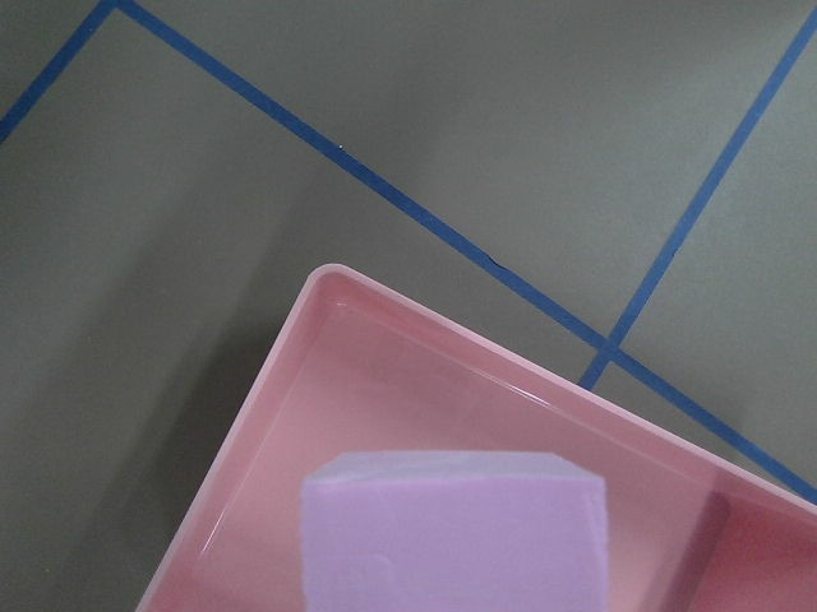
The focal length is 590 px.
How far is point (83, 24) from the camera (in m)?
0.386
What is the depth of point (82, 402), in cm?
37.2
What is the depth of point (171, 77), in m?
0.389
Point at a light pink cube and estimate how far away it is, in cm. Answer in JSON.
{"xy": [410, 529], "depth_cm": 11.6}
